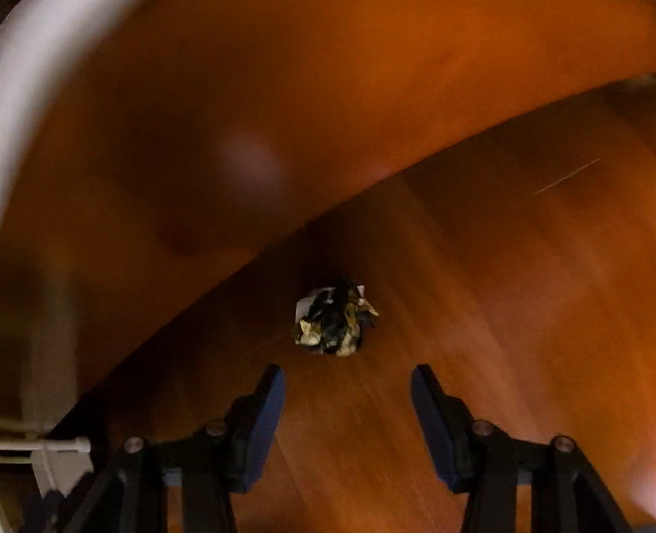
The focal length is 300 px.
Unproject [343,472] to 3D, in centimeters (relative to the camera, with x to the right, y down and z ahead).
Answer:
(1.2, 19.4, 22.9)

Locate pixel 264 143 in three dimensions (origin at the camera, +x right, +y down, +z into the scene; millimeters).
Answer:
(-24, -46, 100)

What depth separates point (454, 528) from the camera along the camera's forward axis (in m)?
0.169

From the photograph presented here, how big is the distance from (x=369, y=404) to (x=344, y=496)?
0.336 feet

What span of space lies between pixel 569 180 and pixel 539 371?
0.200 metres

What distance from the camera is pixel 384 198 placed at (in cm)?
29.7

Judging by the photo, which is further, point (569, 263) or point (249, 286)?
point (249, 286)

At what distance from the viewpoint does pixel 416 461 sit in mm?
208

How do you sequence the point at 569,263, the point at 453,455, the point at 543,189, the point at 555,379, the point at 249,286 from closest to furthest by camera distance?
the point at 453,455, the point at 555,379, the point at 569,263, the point at 543,189, the point at 249,286

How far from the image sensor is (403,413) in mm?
228

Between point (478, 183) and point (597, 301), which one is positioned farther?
point (478, 183)

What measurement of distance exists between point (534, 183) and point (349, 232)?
0.204 metres

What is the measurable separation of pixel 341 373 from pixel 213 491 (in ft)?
0.728

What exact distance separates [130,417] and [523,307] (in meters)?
0.575

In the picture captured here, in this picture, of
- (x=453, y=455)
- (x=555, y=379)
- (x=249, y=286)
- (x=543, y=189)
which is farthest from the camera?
(x=249, y=286)

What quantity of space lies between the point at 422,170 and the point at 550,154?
0.151 meters

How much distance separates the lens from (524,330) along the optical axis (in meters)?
0.207

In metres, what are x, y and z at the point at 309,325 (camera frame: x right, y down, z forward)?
(-0.015, 0.046, 0.227)

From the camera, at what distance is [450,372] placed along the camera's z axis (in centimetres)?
22.3

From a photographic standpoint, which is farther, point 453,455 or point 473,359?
point 473,359

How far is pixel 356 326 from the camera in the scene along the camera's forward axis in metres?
0.232

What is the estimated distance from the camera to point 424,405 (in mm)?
91

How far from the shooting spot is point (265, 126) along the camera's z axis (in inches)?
3.67
